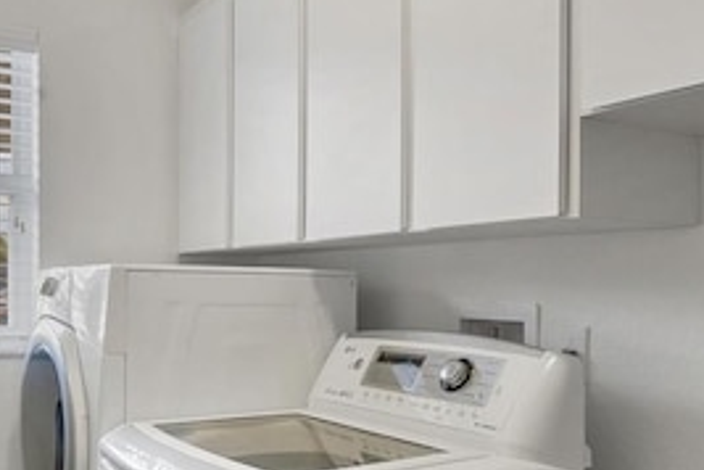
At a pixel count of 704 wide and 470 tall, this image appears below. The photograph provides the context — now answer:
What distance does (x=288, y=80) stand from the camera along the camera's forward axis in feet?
6.42

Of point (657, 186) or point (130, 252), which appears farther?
point (130, 252)

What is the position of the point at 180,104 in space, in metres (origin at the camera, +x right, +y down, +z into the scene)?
(-0.60, -0.44, 2.58)

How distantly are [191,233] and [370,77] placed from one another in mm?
1018

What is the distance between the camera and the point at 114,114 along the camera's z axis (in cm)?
250

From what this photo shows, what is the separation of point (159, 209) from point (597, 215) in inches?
64.5

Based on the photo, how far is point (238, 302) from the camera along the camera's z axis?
1.86 m

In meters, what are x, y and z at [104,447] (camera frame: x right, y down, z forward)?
(-0.52, 0.45, 1.52)

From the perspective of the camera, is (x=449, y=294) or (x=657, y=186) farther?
(x=449, y=294)

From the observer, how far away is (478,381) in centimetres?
151

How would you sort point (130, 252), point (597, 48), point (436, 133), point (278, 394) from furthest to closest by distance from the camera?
1. point (130, 252)
2. point (278, 394)
3. point (436, 133)
4. point (597, 48)

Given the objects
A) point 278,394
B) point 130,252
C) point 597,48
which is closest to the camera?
point 597,48

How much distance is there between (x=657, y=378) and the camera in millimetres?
1489

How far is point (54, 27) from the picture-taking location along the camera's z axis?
241cm

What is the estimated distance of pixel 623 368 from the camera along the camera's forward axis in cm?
155

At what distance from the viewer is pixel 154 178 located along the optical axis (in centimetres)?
255

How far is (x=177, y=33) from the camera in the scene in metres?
2.62

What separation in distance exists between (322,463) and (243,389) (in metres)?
0.52

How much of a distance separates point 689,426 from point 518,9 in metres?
0.80

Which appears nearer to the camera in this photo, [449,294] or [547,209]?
[547,209]

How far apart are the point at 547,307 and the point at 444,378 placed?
0.31 m

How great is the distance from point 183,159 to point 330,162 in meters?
0.91

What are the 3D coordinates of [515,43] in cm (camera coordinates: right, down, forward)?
(27, -32, 136)
